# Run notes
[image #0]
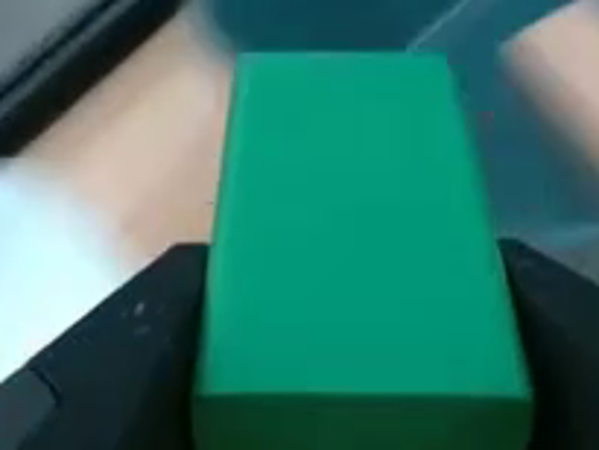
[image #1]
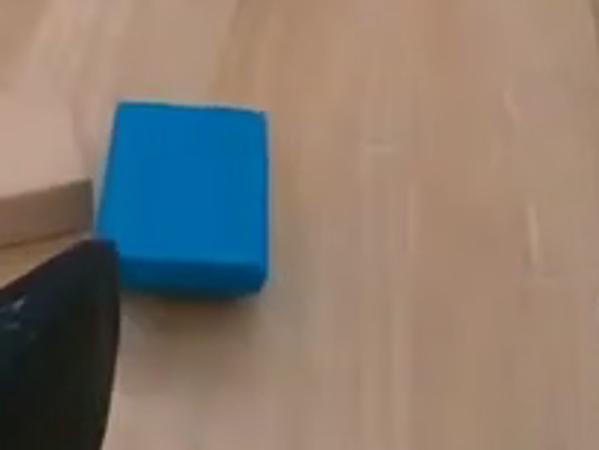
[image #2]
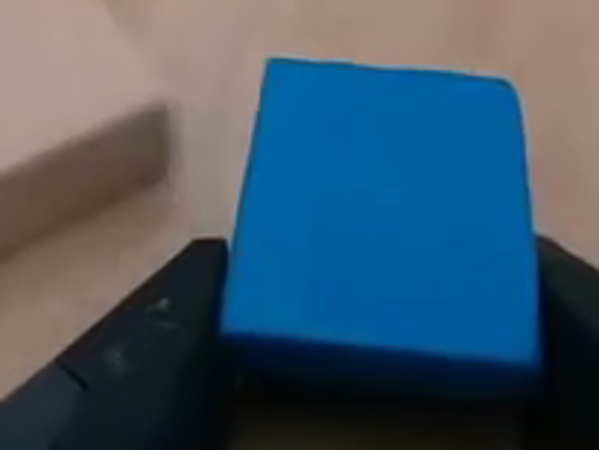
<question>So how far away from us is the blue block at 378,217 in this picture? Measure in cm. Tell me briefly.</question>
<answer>Around 9.2 cm.</answer>
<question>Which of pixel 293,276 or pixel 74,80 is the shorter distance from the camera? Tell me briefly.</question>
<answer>Going with pixel 293,276.</answer>
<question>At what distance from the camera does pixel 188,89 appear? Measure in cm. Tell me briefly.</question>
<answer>Maybe 13.2 cm.</answer>
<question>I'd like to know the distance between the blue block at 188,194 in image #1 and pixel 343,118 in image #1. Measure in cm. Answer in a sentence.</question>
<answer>My estimate is 6.0 cm.</answer>
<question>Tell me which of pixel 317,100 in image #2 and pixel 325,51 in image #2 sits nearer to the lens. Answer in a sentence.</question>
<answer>Pretty sure it's pixel 317,100 in image #2.</answer>
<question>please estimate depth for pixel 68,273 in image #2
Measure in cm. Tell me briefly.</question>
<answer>11.3 cm.</answer>
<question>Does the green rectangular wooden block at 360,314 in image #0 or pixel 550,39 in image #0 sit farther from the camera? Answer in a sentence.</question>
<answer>Pixel 550,39 in image #0 is the more distant one.</answer>
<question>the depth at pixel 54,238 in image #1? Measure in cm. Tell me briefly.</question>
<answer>18.2 cm from the camera.</answer>
